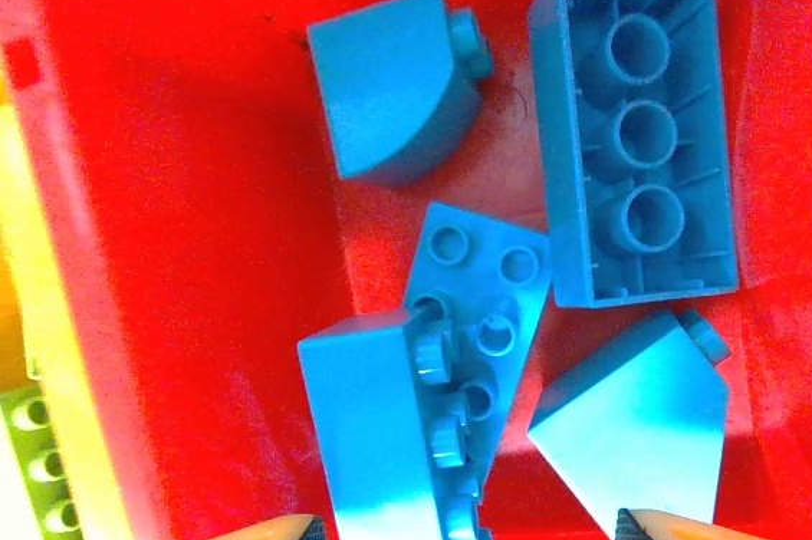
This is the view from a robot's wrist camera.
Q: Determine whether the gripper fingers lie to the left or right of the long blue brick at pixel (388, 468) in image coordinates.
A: right
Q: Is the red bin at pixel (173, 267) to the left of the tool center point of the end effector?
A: yes
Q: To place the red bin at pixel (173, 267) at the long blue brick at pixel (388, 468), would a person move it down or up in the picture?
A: down
